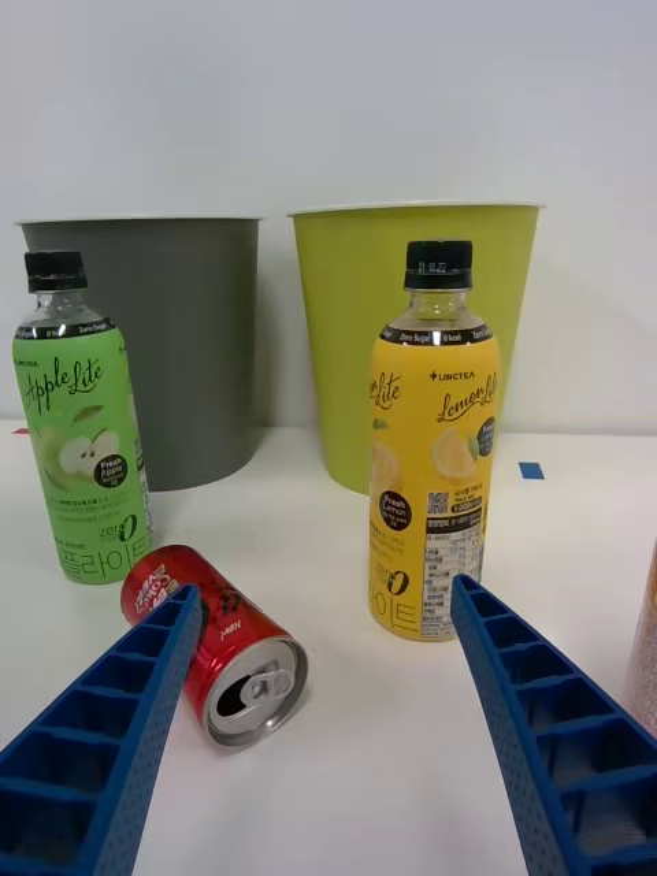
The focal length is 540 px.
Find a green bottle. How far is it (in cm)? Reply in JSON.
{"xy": [74, 381], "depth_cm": 29.1}
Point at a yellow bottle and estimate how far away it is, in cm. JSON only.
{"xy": [434, 385], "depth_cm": 24.1}
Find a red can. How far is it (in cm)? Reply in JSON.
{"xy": [240, 674], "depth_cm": 22.6}
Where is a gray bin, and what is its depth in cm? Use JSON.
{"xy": [185, 311], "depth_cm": 42.6}
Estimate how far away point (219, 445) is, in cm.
49.2
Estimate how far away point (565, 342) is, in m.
0.56
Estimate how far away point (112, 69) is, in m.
0.51
